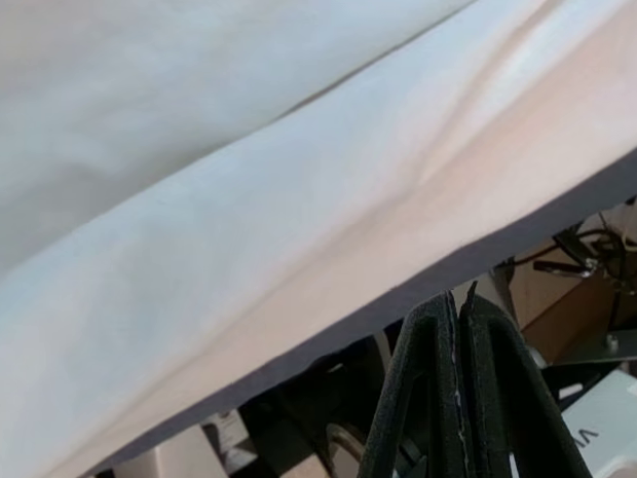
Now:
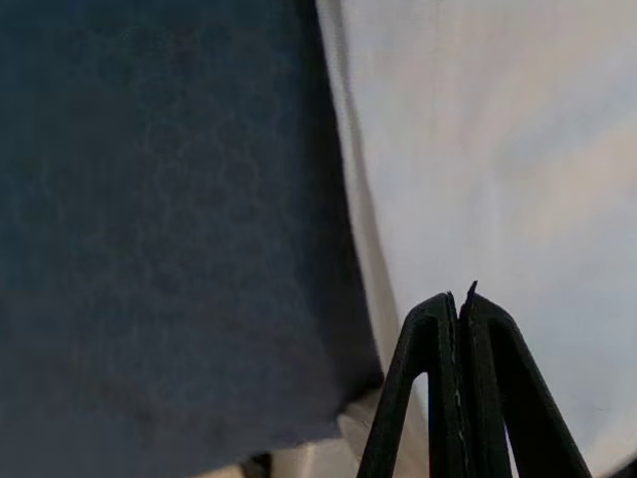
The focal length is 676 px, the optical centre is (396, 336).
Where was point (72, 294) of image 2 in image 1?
out of view
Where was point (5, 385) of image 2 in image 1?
out of view
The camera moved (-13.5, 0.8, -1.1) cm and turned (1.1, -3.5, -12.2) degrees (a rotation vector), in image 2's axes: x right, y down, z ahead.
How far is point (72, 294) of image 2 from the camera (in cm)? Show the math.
In image 1: out of view, so can't triangulate
Depth by eye ≈ 13.5 cm
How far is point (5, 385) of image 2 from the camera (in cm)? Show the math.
In image 1: out of view, so can't triangulate
Depth by eye ≈ 14.2 cm
